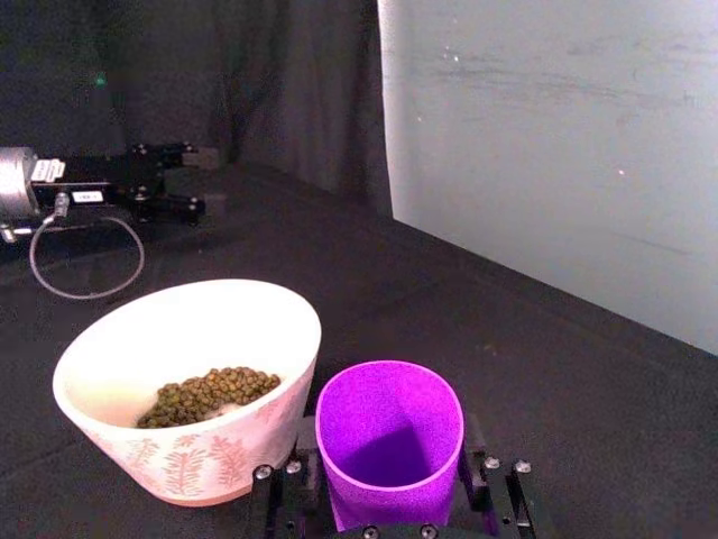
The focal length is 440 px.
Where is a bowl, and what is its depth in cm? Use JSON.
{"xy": [191, 460], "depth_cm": 18.8}
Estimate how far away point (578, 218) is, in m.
0.68
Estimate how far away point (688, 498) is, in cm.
22.8
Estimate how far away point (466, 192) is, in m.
0.84
